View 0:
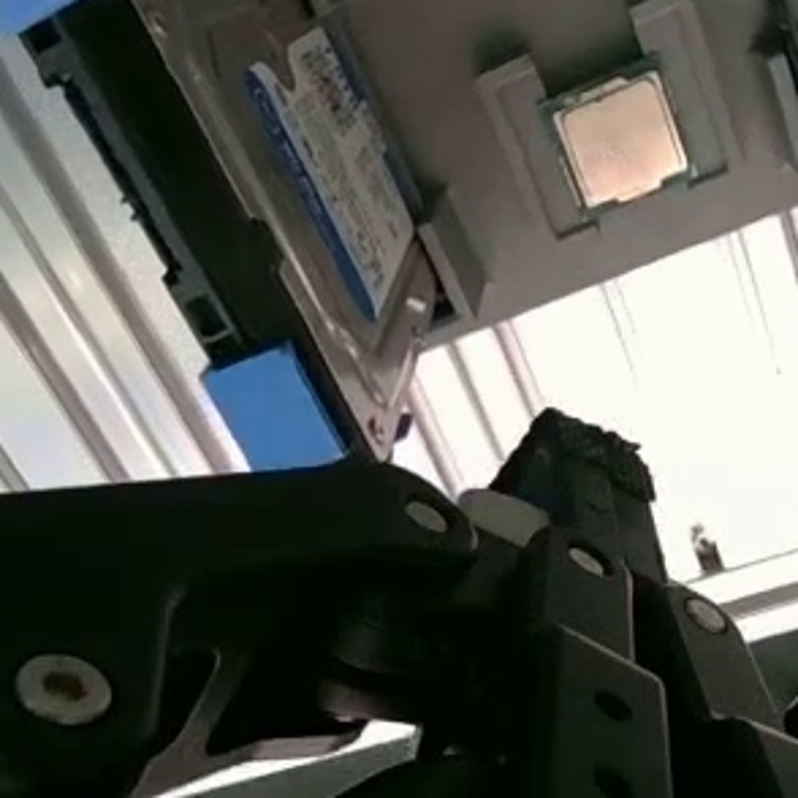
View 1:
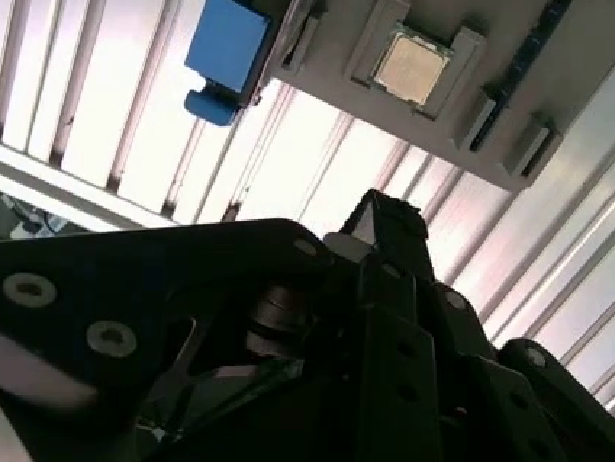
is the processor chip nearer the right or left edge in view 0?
Right
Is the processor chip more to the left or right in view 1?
Right
